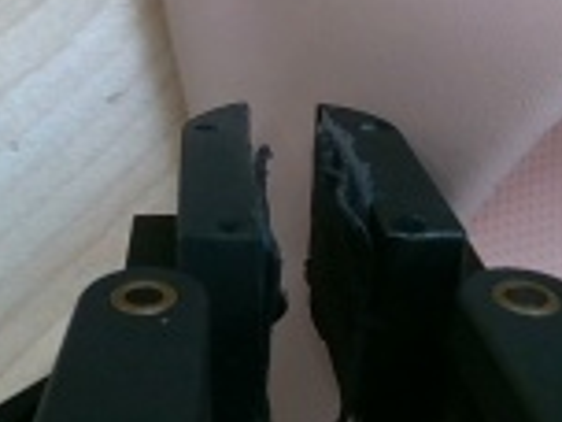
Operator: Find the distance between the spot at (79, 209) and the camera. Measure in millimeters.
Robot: 135 millimeters.
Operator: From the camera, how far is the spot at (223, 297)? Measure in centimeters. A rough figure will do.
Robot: 8 centimeters.
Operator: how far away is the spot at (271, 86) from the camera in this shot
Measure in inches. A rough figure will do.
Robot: 4 inches.
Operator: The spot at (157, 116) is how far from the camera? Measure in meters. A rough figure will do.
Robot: 0.14 meters.
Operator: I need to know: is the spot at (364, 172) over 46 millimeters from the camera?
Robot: Yes.
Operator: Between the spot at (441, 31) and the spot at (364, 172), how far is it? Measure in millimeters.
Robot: 18 millimeters.
